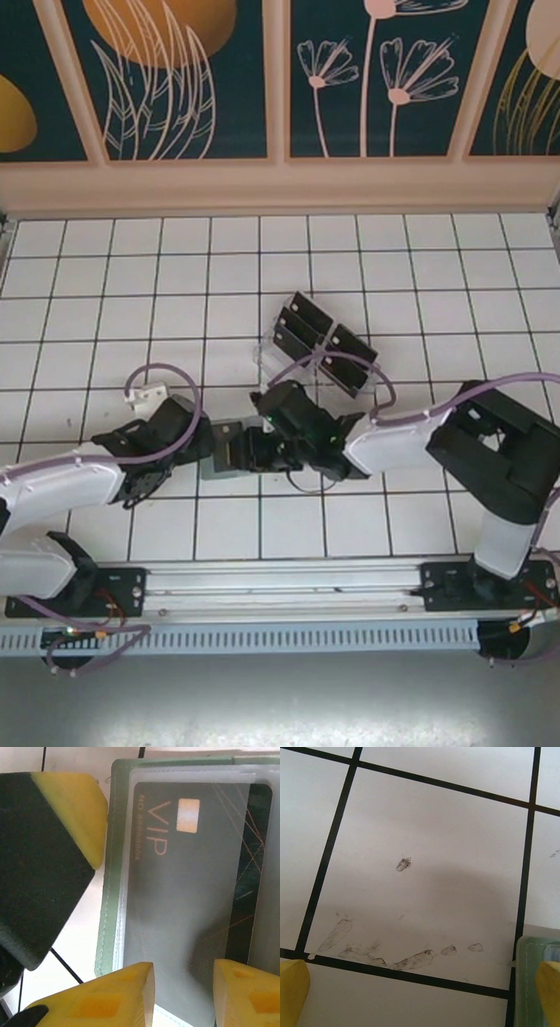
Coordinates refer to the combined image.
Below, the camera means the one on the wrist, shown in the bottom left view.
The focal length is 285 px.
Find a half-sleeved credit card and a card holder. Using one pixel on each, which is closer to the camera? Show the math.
Half-sleeved credit card: at (254, 868), depth: about 9.1 cm
Card holder: at (107, 876), depth: about 13.5 cm
Depths: 9.1 < 13.5
Closer to the camera: half-sleeved credit card
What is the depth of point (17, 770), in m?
0.22
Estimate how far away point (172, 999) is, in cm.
11.6
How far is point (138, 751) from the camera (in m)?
0.13
